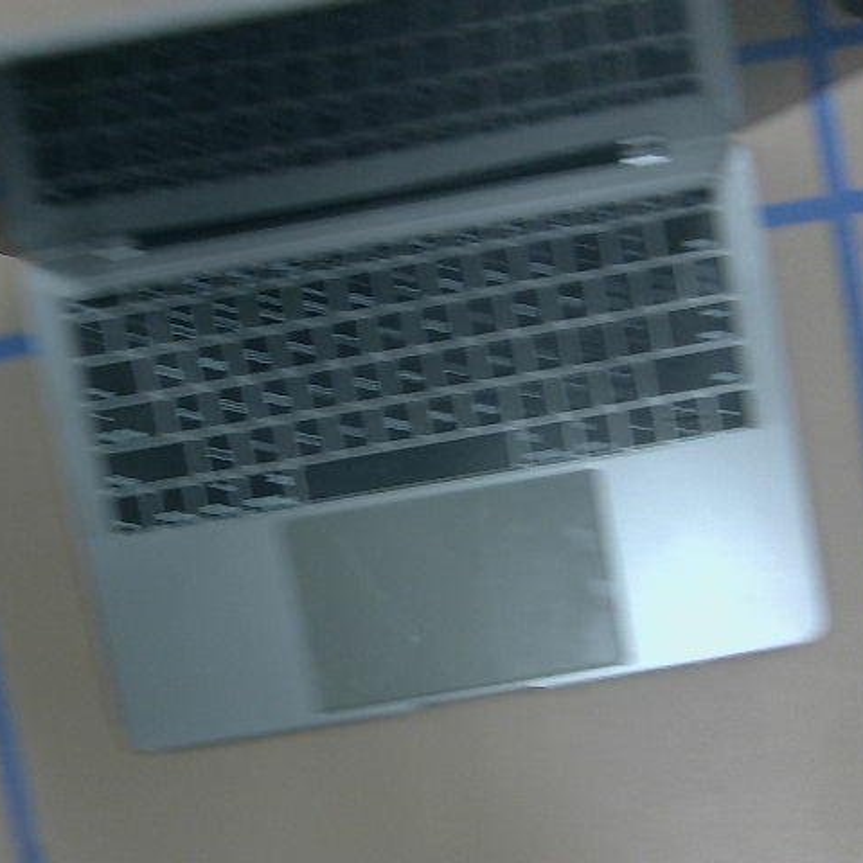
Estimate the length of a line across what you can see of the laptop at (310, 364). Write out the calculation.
Actual size ≈ 31.2 cm
Edges: (52, 408), (773, 286)
Size in pixels = √((773 − 52)² + (408 − 286)²) = 731 px
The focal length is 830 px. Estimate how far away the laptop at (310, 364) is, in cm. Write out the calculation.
Distance = focal length × actual size / size in pixels = 830 × 31.2 / 731 = 35.4 cm
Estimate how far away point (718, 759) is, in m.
0.370
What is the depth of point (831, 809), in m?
0.371
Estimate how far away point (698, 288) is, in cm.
35.1
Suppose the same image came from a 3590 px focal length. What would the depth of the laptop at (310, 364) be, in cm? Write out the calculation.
Distance = focal length × actual size / size in pixels = 3590 × 31.2 / 731 = 153.2 cm
